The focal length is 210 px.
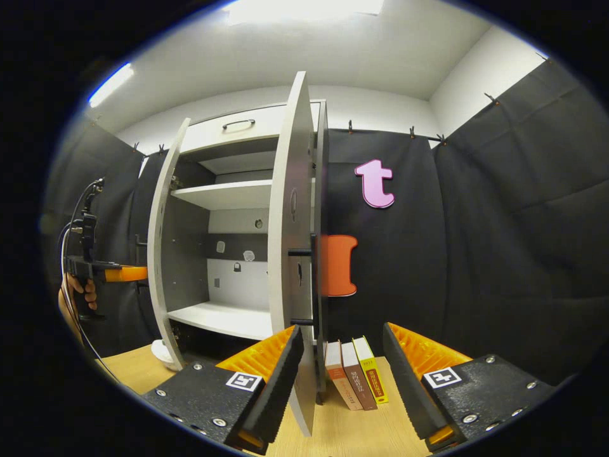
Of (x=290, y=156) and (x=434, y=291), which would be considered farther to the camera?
(x=434, y=291)

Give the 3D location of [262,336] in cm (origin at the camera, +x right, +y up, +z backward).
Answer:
(-11.8, -30.6, -44.5)

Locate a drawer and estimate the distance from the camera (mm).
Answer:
[236, 124], 584 mm

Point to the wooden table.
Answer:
[364, 431]

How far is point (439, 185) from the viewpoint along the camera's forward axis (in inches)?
37.83

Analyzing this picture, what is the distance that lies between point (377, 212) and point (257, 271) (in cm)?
64.7

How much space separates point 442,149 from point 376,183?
598mm

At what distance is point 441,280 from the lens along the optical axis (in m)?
0.811

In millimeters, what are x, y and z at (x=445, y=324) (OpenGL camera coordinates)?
(694, -560, -739)

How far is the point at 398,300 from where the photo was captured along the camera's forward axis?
836 mm

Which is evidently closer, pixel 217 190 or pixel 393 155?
pixel 217 190

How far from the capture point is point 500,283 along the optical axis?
49.9cm

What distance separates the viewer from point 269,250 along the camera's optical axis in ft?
0.685

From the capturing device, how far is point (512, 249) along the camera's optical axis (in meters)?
0.473

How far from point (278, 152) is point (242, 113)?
54.8 centimetres

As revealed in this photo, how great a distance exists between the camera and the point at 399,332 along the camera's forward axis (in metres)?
0.113

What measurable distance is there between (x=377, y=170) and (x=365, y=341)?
0.943 m

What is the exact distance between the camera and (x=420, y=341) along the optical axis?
0.305 ft

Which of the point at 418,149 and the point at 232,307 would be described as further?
the point at 418,149
